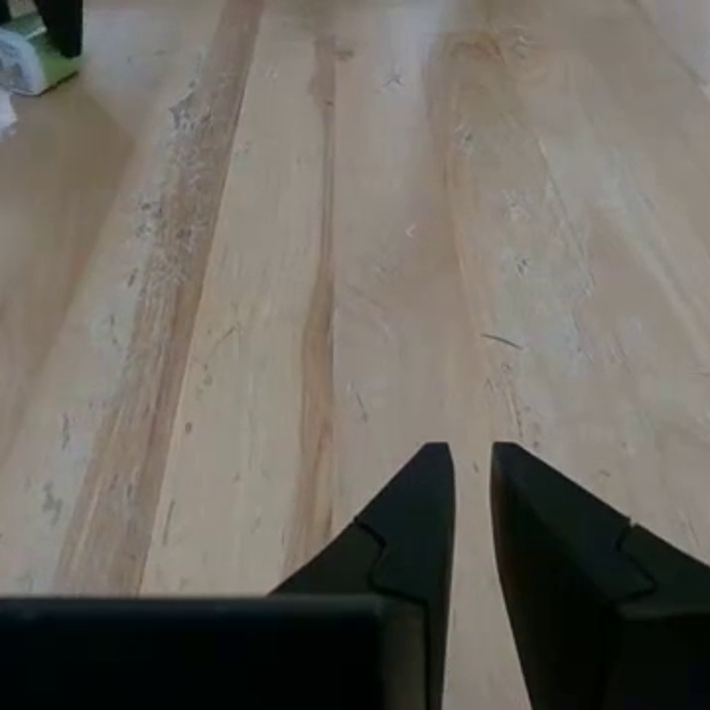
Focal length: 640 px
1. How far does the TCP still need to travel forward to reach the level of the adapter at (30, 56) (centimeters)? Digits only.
25.9
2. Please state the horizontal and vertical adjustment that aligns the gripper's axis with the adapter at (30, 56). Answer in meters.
left by 0.202 / up by 0.087
